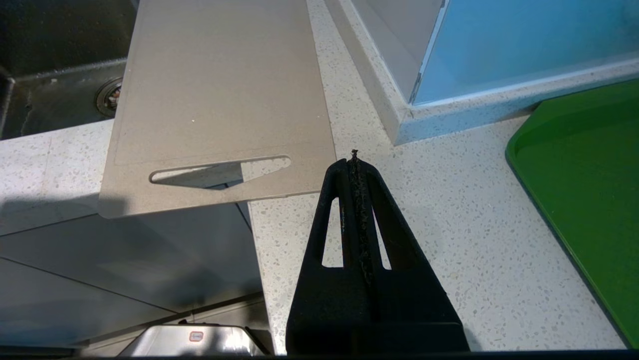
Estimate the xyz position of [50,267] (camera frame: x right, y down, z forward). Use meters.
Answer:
(-0.390, 0.123, 0.455)

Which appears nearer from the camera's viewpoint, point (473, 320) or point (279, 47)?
point (473, 320)

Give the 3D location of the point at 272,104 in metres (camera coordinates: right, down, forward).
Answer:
(-0.061, -0.096, 0.400)

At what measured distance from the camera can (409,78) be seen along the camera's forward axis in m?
0.319

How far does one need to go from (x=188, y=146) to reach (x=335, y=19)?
286 millimetres

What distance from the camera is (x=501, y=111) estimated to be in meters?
0.363

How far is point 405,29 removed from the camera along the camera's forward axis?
0.996ft

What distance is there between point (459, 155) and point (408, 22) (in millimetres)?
157

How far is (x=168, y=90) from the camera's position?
1.334 feet

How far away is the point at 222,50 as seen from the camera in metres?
0.440

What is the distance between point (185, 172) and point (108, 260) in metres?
0.248

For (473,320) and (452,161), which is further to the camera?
(452,161)

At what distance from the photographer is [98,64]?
2.329 feet

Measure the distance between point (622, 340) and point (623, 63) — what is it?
0.297 metres

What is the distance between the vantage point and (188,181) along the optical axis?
0.358 meters

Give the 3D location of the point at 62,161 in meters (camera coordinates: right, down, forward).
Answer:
(-0.296, -0.024, 0.362)

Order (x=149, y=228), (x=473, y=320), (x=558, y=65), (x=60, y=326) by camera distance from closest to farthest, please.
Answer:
1. (x=473, y=320)
2. (x=558, y=65)
3. (x=149, y=228)
4. (x=60, y=326)

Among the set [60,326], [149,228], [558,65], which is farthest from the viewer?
[60,326]

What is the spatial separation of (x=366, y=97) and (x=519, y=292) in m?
0.271

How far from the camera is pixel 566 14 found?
272 millimetres

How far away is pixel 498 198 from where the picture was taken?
33.5 cm

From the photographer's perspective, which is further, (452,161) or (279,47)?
(279,47)

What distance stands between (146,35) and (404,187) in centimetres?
41.5
